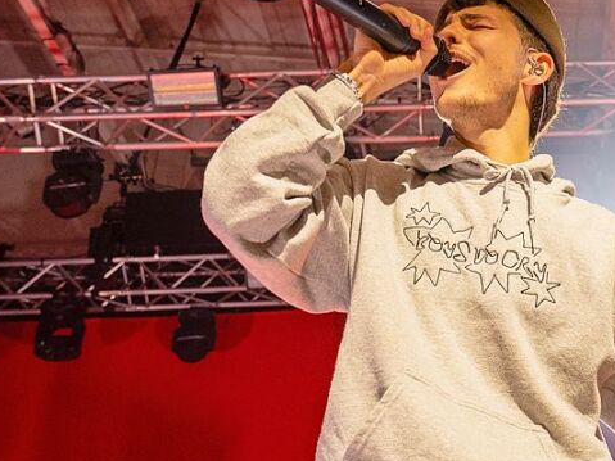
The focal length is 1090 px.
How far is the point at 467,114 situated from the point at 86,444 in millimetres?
5616

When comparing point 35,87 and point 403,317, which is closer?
point 403,317

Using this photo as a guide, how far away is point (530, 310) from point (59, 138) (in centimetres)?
541

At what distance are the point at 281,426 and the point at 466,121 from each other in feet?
17.1

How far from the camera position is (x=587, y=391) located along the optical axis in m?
1.40

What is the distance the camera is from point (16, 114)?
6079 millimetres

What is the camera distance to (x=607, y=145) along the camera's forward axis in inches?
244

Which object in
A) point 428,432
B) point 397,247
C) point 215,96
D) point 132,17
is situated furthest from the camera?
point 132,17

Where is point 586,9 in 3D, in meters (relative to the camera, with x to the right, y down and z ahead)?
(1.62, -1.29, 6.33)

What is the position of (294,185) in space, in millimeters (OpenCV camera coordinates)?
(-15, -56, 1395)

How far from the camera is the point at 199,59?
5.83 metres

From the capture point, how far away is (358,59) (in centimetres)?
154

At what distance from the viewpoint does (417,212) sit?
151 cm

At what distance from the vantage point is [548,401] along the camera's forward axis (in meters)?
1.35

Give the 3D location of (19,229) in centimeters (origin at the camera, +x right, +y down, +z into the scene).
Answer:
(-200, 0, 789)

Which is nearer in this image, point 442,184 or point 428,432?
point 428,432

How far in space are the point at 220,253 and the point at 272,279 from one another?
542cm

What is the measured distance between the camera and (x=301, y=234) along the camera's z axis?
143 centimetres

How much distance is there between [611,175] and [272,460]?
8.61 feet

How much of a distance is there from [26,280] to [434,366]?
21.3ft

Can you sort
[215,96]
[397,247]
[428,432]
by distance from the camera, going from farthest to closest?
[215,96]
[397,247]
[428,432]

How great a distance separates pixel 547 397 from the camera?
135 centimetres
